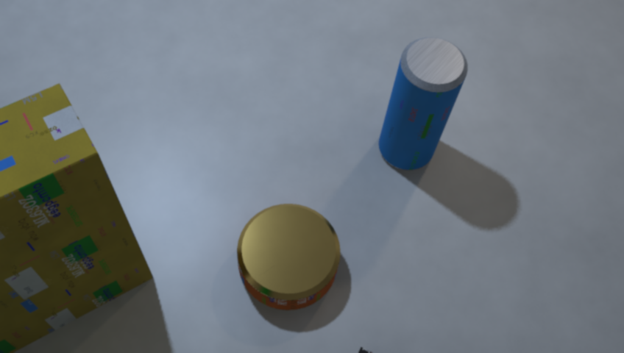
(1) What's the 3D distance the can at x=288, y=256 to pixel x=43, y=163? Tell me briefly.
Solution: distance from the can at x=288, y=256 to pixel x=43, y=163 is roughly 226 mm
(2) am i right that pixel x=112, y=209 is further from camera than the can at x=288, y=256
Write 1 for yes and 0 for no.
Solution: 0
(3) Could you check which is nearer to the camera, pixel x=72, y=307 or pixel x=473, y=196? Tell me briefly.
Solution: Looking at pixel x=72, y=307 and pixel x=473, y=196, what sits nearer the lens is pixel x=72, y=307.
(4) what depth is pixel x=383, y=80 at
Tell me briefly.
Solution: The depth of pixel x=383, y=80 is 688 mm.
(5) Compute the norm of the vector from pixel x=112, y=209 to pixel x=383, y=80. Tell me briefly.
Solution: Pixel x=112, y=209 and pixel x=383, y=80 are 333 mm apart.
